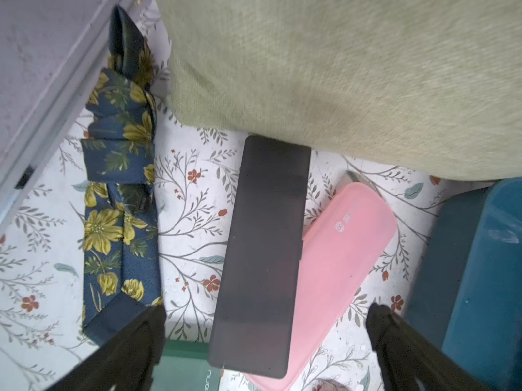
1. If the image were mistakenly rotated a full 360 degrees, which side of centre would the floral fabric strip at pixel (x=120, y=203) land on, left or right?
left
2. If this image were displayed mirrored, would the part of the pink case at pixel (x=341, y=257) show up on the right or left half?
left
